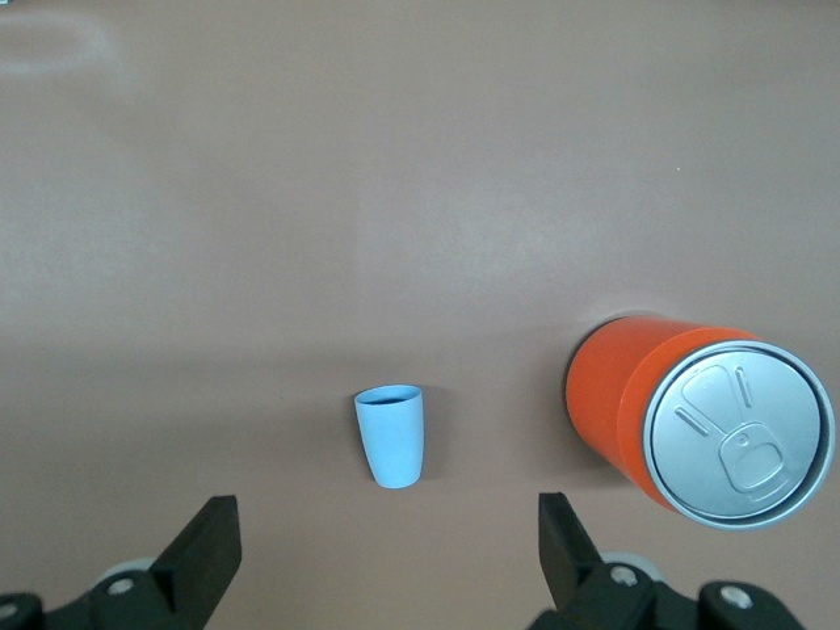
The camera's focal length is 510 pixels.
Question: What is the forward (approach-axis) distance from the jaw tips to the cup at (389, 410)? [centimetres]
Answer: Approximately 39.8 centimetres.

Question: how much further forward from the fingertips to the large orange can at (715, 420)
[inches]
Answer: Approximately 10.1 inches.

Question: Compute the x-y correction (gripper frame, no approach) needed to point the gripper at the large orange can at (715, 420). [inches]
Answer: Right: 10.3 inches, down: 2.3 inches.

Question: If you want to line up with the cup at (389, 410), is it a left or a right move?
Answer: Left.

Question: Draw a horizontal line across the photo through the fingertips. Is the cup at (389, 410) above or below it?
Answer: Above.

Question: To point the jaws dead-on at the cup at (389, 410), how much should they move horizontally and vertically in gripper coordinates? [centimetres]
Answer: Left: 2.4 centimetres, down: 9.1 centimetres.

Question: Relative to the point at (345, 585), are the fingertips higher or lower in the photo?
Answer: Higher.

